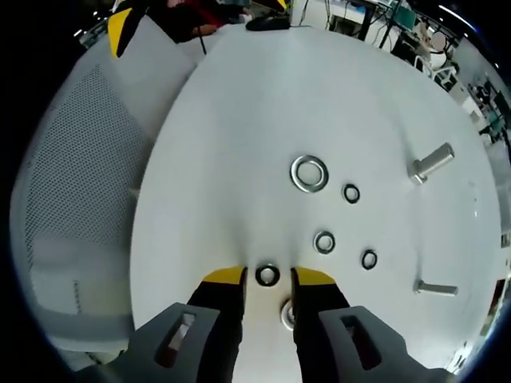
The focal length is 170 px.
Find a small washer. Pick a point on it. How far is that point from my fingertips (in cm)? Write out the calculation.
Where the fingertips would meet: pixel (266, 272), depth ≈ 12.5 cm
Small washer: pixel (267, 275), depth ≈ 11.7 cm
Ahead = object depth − fingertip depth = 11.7 − 12.5 = -0.8 cm
Right of the fingertips ≈ 0.1 cm
Down from the fingertips ≈ -0.1 cm
Distance = √(ahead² + right² + down²) = √((-0.8)² + 0.1² + (-0.1)²) = 0.8 cm
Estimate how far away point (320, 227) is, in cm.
12.7
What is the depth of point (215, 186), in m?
0.14
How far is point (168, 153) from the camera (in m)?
0.15
